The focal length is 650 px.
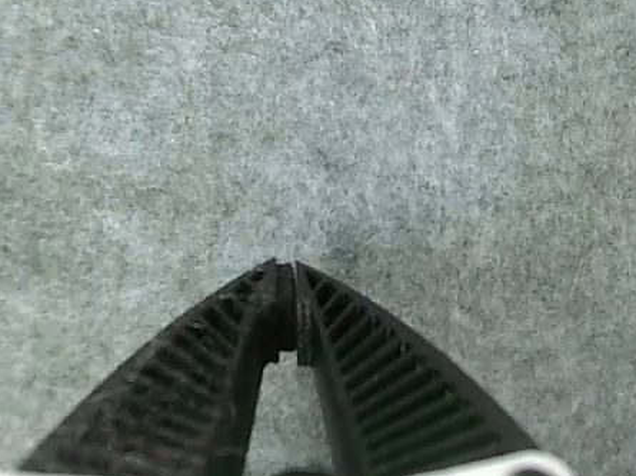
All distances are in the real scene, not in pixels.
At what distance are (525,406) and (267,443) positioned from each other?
55 millimetres

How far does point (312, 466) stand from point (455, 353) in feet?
0.125

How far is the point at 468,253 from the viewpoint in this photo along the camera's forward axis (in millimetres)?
145

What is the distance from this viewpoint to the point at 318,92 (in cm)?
14.8

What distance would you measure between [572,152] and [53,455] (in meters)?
0.122

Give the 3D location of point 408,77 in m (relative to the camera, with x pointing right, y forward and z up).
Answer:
(0.021, 0.149, 0.038)

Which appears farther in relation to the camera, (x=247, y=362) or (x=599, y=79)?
(x=599, y=79)

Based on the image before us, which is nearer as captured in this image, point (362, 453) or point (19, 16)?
point (362, 453)

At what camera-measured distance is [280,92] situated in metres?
0.148

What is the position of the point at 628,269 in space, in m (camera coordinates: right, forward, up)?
(0.070, 0.145, -0.007)

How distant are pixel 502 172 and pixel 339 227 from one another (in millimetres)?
40

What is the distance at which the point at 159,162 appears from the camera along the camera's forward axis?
14.5 cm

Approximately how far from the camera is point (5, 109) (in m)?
0.146

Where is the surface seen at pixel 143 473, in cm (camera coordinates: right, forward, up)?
(-2.0, 7.9, -2.7)

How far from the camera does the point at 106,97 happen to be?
0.147m

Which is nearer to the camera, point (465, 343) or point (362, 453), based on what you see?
point (362, 453)

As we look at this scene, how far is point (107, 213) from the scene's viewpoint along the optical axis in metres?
0.144

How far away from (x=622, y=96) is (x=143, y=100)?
11.2 cm

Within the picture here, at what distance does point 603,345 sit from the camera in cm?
14.3

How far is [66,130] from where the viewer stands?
14.6 cm
